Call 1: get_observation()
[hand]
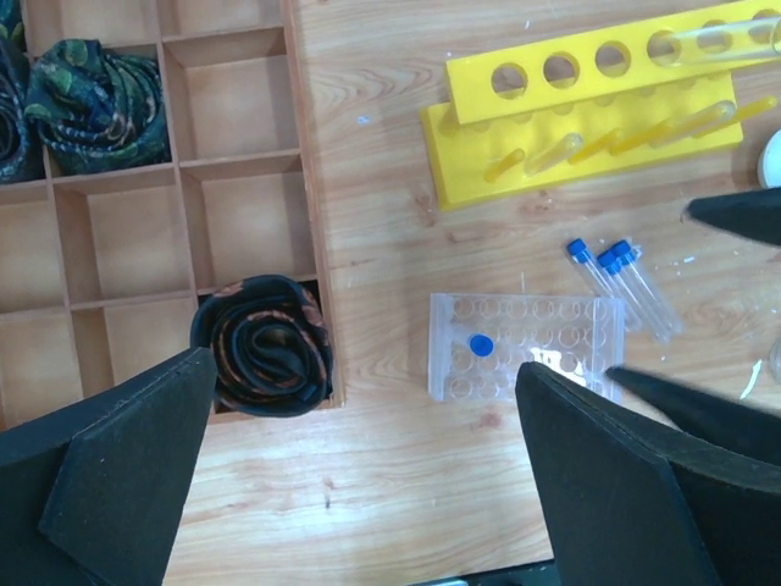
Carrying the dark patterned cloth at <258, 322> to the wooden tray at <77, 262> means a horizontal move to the left in the frame.
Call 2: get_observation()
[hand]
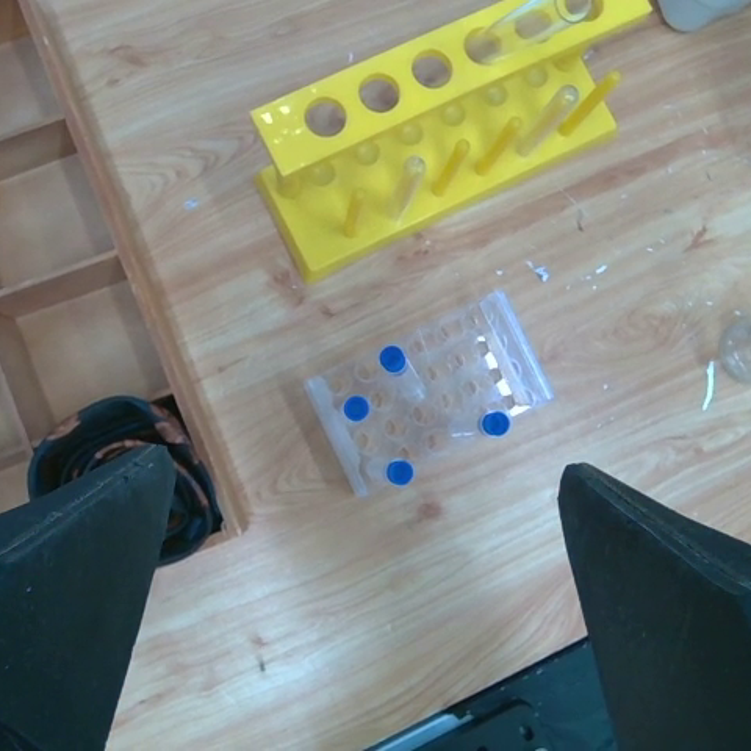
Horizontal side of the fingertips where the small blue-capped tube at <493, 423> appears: right
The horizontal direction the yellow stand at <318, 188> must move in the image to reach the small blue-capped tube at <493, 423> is right.
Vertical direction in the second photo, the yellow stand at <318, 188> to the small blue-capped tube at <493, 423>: down.
